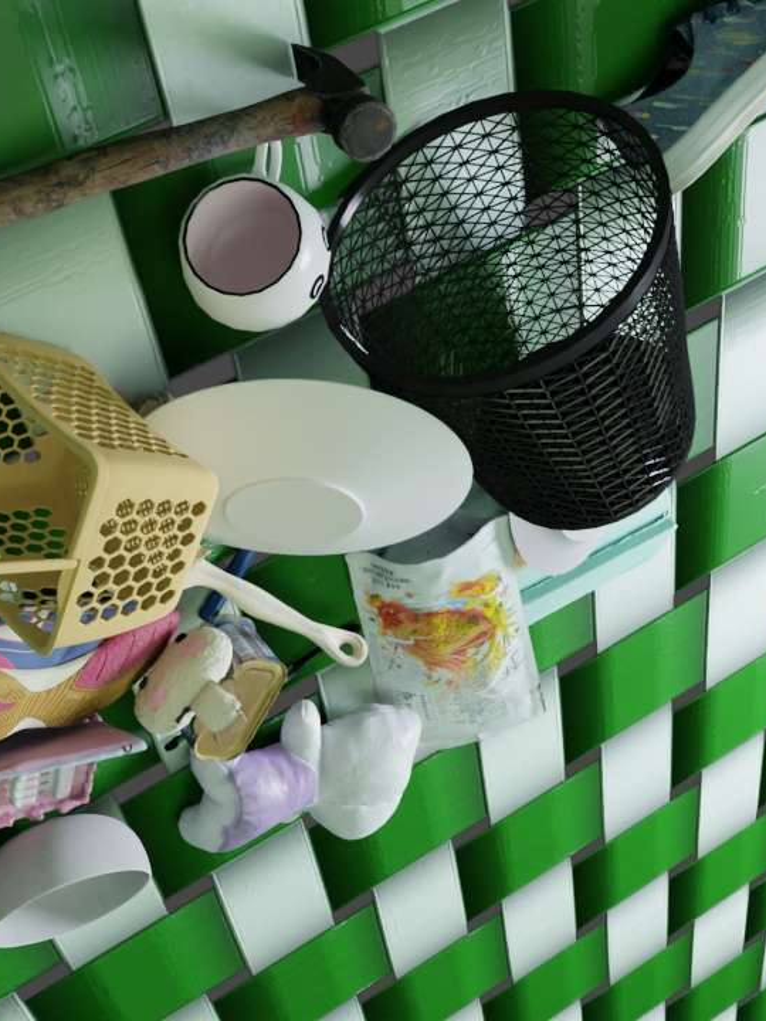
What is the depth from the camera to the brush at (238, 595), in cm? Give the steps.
Edge pixels: (153, 513), (347, 665)
True span parallel to the image plane ≈ 17.9 cm
Span in the image = √((347 - 153)² + (665 - 513)²) = 246 px
Focal length ≈ 1300 px
Distance from the camera = focal length × true span / span in the image = 1300 × 17.9 / 246 = 94.6 cm
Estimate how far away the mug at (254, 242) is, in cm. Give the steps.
Edge pixels: (254, 173), (254, 332)
True span parallel to the image plane ≈ 9.6 cm
Span in the image = 332 - 173 = 159 px
Distance from the camera = focal length × true span / span in the image = 1300 × 9.6 / 159 = 78.5 cm
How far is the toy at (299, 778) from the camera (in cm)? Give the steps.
Edge pixels: (190, 765), (419, 743)
True span parallel to the image plane ≈ 19.3 cm
Span in the image = √((419 - 190)² + (765 - 743)²) = 230 px
Distance from the camera = focal length × true span / span in the image = 1300 × 19.3 / 230 = 109.1 cm
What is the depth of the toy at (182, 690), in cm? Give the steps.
Edge pixels: (211, 625), (211, 731)
True span parallel to the image plane ≈ 7.5 cm
Span in the image = 731 - 625 = 106 px
Distance from the camera = focal length × true span / span in the image = 1300 × 7.5 / 106 = 92.0 cm
